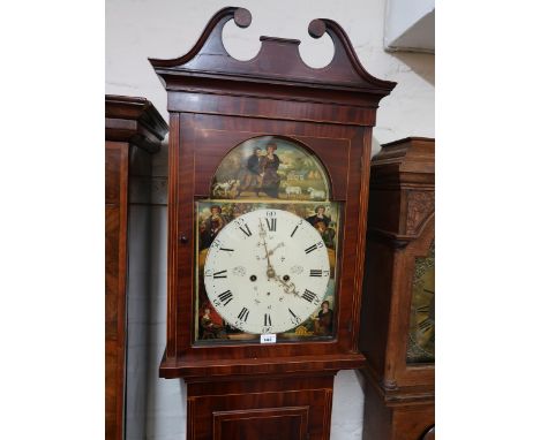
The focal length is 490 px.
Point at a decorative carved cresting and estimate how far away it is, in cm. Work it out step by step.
Pixel: (274, 58)
Opposite edges: (149, 60), (394, 83)
Span in pixels = sqrt((394 - 149)^2 + (83 - 60)^2) = 246 px
Real span: about 57.6 cm
Distance from the camera = focal length * real span / span in pixels = 490 * 57.6 / 246 = 114.7 cm
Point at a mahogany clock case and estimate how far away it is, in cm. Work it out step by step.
Pixel: (237, 119)
Opposite edges: (254, 371), (275, 39)
Span in pixels = sqrt((275 - 254)^2 + (371 - 39)^2) = 333 px
Real span: about 79.7 cm
Distance from the camera = focal length * real span / span in pixels = 490 * 79.7 / 333 = 117.3 cm
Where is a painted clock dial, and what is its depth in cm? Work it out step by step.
Pixel: (267, 271)
Opposite edges: (218, 312), (316, 229)
Span in pixels = sqrt((316 - 218)^2 + (312 - 229)^2) = 128 px
Real span: about 31.9 cm
Distance from the camera = focal length * real span / span in pixels = 490 * 31.9 / 128 = 122.1 cm
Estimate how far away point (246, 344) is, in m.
1.226
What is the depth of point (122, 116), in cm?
107.5
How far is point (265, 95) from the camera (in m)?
1.166
